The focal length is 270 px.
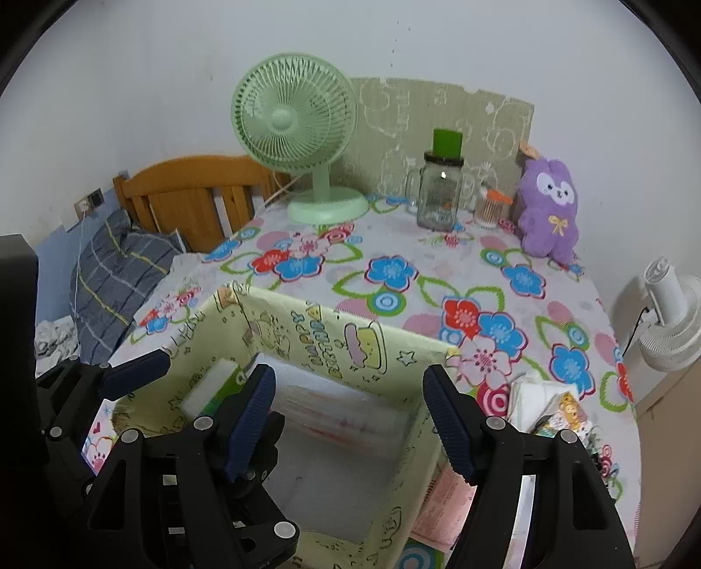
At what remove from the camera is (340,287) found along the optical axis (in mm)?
360

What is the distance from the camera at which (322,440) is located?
0.665ft

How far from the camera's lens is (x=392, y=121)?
48.0cm

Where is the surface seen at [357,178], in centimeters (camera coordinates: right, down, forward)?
(2.2, -28.8, 59.7)

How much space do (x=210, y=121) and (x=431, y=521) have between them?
92.0 centimetres

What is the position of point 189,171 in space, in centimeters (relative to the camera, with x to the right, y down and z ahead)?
(-49.8, -40.5, 67.3)

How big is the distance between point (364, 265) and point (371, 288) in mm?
51

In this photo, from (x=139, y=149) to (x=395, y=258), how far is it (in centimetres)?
107.1

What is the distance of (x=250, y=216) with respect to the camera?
73.9 centimetres

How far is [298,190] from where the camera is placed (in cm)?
64.0

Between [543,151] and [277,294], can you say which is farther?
[543,151]

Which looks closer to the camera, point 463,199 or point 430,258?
point 430,258

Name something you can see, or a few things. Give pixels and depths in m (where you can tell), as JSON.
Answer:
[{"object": "purple plush toy", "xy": [549, 205], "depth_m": 0.370}, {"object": "pale yellow cartoon-print box", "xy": [306, 333], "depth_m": 0.207}, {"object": "white fan", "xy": [670, 318]}]

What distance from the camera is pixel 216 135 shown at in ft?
1.965

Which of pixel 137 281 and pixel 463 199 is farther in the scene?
pixel 137 281

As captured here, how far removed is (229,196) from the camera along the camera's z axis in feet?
2.309

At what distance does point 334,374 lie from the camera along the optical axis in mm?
225

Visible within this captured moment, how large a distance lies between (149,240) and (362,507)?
1044mm
